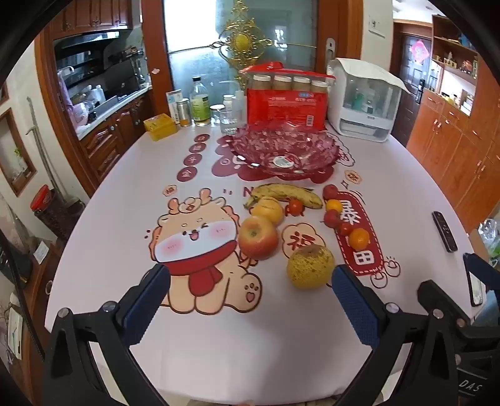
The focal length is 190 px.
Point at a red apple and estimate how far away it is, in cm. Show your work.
Pixel: (257, 239)
Opposite edges: (255, 259), (261, 216)
Size in pixels = sqrt((261 - 255)^2 + (259 - 216)^2) = 43 px
Physical size: about 6.8 cm
Depth = focal length * physical size / size in pixels = 190 * 6.8 / 43 = 30.0 cm
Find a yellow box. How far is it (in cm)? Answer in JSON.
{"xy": [160, 126], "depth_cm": 61.7}
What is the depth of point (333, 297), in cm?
26.1
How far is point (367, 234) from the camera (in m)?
0.298
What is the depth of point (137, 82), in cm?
150.8
